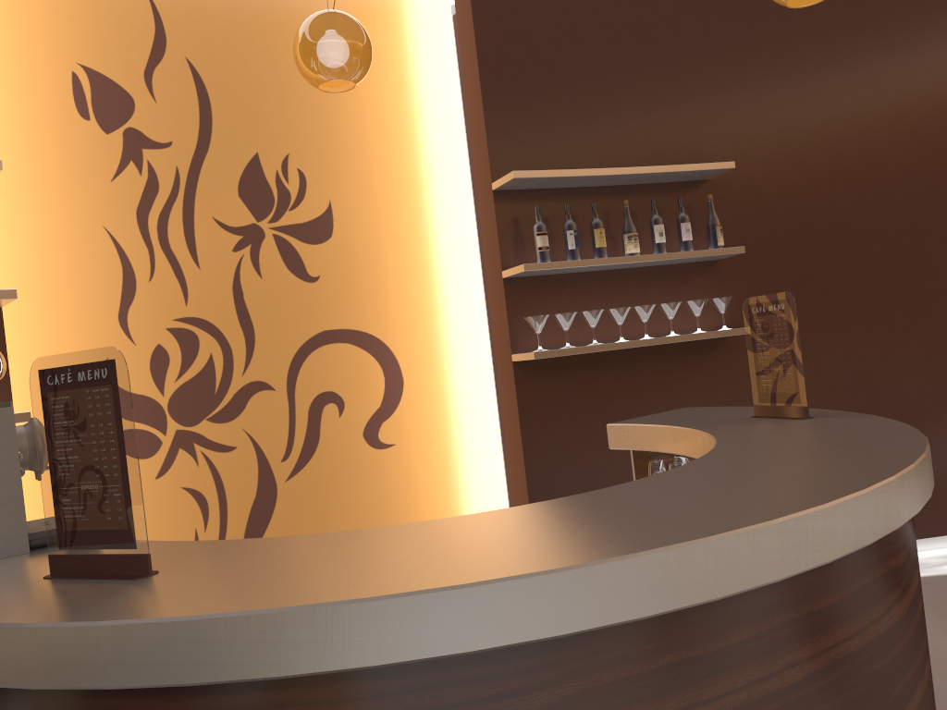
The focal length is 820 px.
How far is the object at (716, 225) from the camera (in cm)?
437.9
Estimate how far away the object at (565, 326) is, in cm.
410.3
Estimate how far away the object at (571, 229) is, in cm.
412.5
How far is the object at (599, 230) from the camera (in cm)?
418.2
